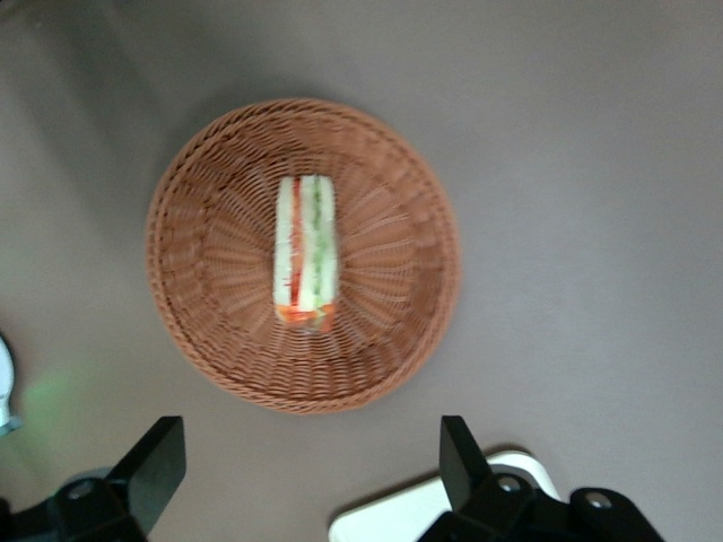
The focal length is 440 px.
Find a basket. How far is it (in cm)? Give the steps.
Position in the image: (211, 226)
Opposite edges: (303, 99), (303, 412)
Size in the image = 412 − 99 = 313 px
Physical size ≈ 29.0 cm
Depth = focal length × physical size ÷ size in the image = 440 × 29.0 ÷ 313 = 40.8 cm
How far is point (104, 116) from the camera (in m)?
0.439
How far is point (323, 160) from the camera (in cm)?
41.6
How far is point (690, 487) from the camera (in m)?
0.470
